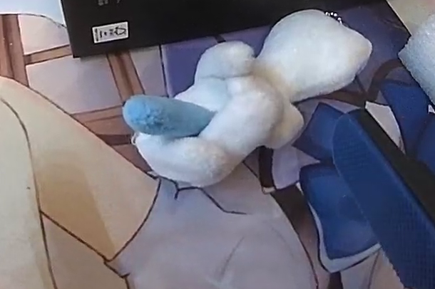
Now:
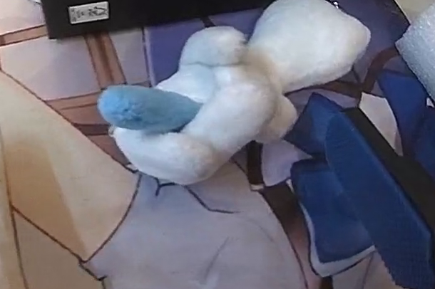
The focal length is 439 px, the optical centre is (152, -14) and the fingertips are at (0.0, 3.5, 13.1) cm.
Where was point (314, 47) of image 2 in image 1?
[319, 60]
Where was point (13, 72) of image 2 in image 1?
[41, 88]
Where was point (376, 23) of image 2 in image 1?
[379, 36]
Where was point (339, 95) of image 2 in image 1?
[344, 104]
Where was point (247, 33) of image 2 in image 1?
[257, 48]
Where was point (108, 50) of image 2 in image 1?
[128, 67]
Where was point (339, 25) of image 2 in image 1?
[342, 39]
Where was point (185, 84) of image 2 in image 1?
[200, 95]
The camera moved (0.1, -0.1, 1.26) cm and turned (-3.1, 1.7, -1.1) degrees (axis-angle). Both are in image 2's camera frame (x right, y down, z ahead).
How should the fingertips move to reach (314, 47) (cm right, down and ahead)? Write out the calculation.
Match in image 1: (319, 60)
Lens distortion: large, but it mostly cancels out here
With the camera's turn undone = (319, 60) rotated by (3.1, -1.7, 1.1) degrees = (302, 38)
Parallax in x = 302 - 314 = -12 px
Pixels from centre = 302 - 152 = 150 px
Depth = (focal length · move right - pixels from centre · move ahead) / parallax = (439 · 0.1 - 150 · 1.26) / (-12) = (43.9 - 189) / (-12) = -145.1 / (-12) = 12.1 cm
Right of the camera ≈ 4.7 cm
Down from the camera ≈ 1.8 cm
Offset = (right, down, depth) - fingertips = (4.7, 1.8, 12.1) - (0.0, 3.5, 13.1) = (4.7, -1.7, -1.0) cm
Would closing now pinch that exact spot? no
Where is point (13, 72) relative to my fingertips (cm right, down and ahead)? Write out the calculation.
Match in image 1: (41, 88)
Lens distortion: too large to triangulate
Estimated depth ≈ 14.3 cm
Right of the camera ≈ -4.7 cm
Down from the camera ≈ 2.9 cm
Offset = (right, down, depth) - fingertips = (-4.7, 2.9, 14.3) - (0.0, 3.5, 13.1) = (-4.7, -0.6, 1.2) cm
Would closing now pinch that exact spot? maybe
